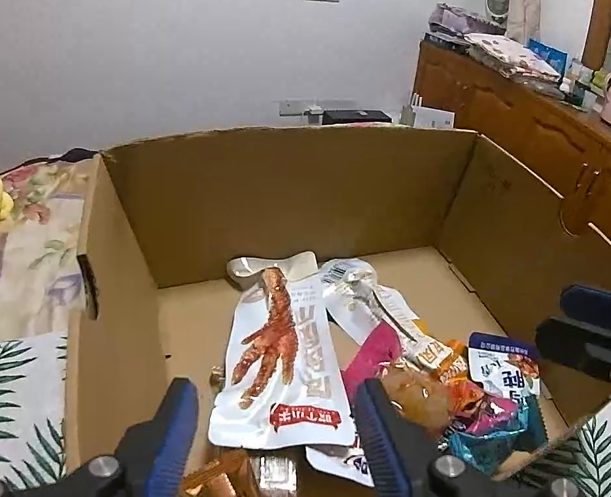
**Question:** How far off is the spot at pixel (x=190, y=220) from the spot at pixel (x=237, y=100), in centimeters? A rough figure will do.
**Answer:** 174 cm

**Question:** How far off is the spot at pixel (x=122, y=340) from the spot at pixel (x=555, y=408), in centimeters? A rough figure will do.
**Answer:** 30 cm

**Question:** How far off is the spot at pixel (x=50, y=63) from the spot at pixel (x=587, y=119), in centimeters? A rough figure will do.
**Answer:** 220 cm

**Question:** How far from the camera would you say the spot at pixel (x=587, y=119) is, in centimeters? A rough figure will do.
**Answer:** 122 cm

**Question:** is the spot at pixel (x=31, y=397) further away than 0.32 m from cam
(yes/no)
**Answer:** no

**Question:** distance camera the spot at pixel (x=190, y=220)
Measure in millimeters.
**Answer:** 282 mm

